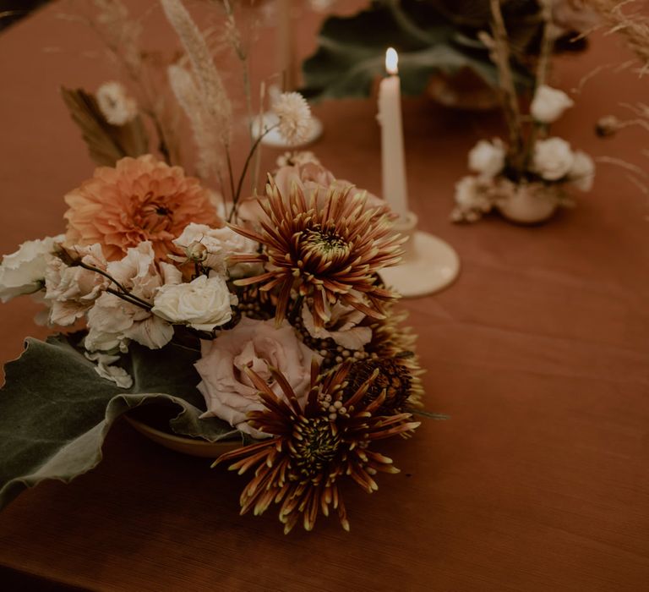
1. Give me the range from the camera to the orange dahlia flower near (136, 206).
approx. 73.7 centimetres
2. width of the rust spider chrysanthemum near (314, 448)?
approx. 12.2 centimetres
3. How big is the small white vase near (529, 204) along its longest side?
approx. 5.8 centimetres
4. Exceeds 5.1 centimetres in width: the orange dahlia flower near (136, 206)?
yes
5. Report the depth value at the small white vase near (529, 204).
approx. 97.2 centimetres
